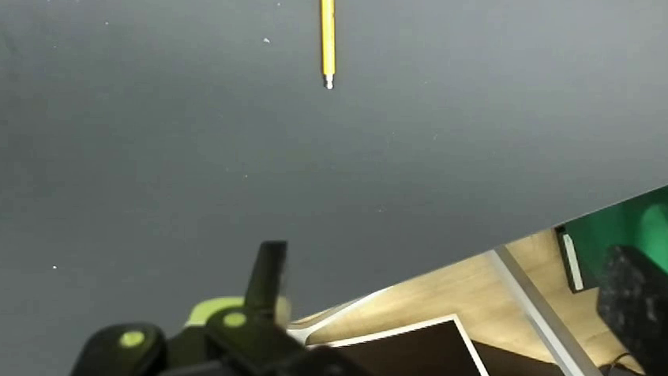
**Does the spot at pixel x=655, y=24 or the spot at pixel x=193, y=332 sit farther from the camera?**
spot at pixel x=655, y=24

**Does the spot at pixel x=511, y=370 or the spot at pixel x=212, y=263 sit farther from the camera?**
spot at pixel x=511, y=370

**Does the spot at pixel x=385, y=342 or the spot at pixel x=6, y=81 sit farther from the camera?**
spot at pixel x=385, y=342

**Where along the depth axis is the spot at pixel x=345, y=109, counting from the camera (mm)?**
439

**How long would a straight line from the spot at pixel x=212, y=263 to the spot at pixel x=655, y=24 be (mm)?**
394

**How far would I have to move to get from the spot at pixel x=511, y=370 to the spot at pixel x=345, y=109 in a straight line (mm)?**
1268

